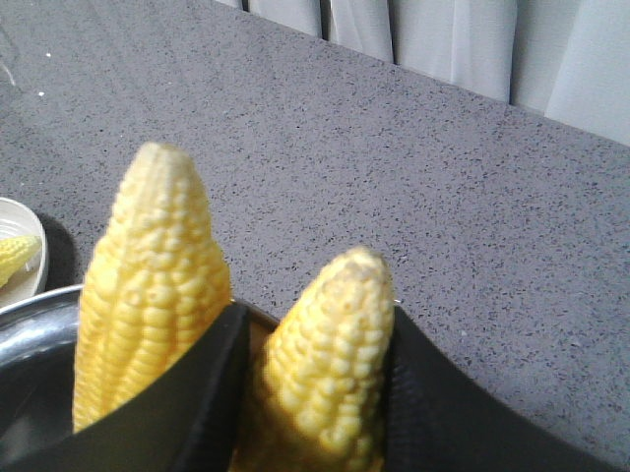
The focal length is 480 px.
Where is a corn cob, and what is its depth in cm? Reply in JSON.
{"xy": [311, 418], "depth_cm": 9.5}
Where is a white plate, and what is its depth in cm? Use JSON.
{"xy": [18, 221], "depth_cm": 39.1}
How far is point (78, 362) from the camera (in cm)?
14.2
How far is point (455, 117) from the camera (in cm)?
39.9
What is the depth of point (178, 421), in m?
0.068
